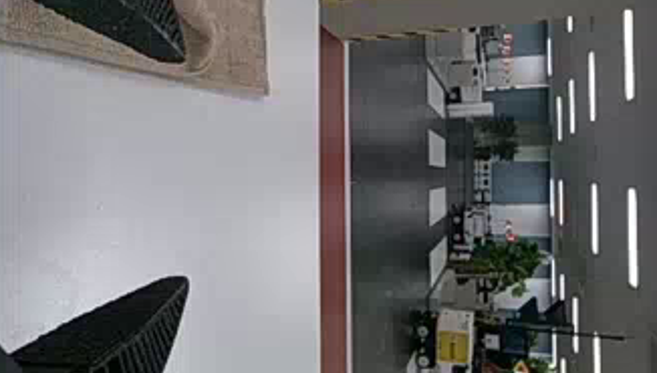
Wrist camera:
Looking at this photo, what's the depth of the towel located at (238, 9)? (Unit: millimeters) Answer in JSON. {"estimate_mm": 429}
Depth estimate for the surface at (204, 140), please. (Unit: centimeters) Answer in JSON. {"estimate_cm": 39.8}
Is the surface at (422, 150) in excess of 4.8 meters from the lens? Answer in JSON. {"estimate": true}
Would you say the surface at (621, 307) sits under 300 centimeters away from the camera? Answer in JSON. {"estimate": false}
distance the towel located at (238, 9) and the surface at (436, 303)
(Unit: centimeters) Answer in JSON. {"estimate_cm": 649.2}
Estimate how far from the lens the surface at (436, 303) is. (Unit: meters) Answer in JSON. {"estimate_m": 6.408}
